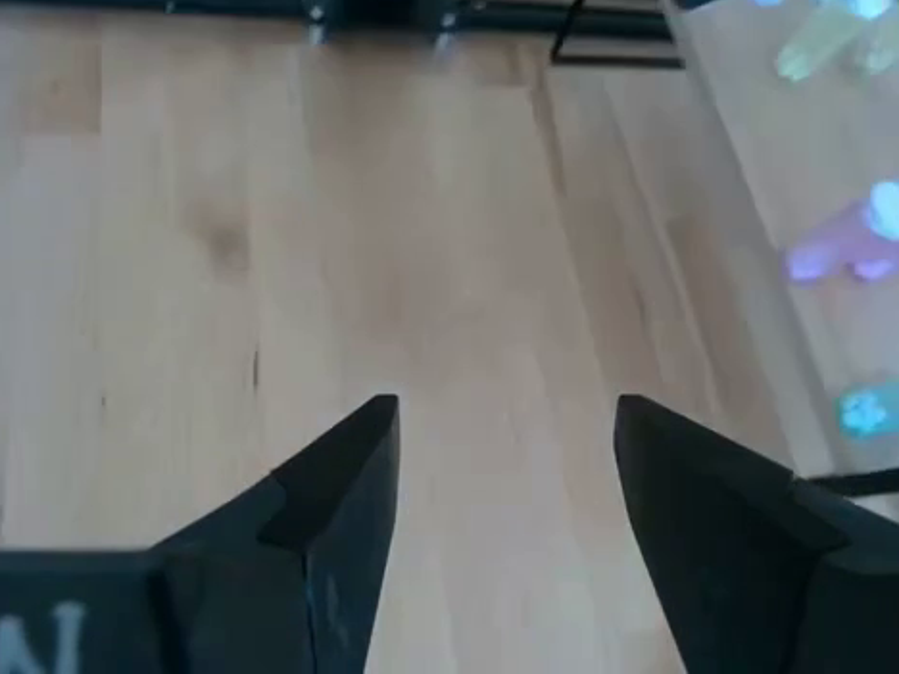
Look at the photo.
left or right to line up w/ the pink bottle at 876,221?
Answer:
Horizontally, the pink bottle at 876,221 is offset from the gripper to the right.
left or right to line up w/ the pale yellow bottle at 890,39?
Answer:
Horizontally, the pale yellow bottle at 890,39 is offset from the gripper to the right.
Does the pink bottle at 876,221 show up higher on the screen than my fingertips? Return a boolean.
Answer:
True.
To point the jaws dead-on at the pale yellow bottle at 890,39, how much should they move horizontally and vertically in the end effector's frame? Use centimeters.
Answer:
In the end effector's frame, pointing the fingers straight at the pale yellow bottle at 890,39 calls for a shift of 27.5 centimeters right and 8.7 centimeters up.
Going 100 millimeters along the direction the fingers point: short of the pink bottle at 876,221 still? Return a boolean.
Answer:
True
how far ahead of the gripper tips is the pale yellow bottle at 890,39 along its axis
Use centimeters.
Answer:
Depth-wise, along the approach, the pale yellow bottle at 890,39 lies in front of the fingers by 33.3 centimeters.
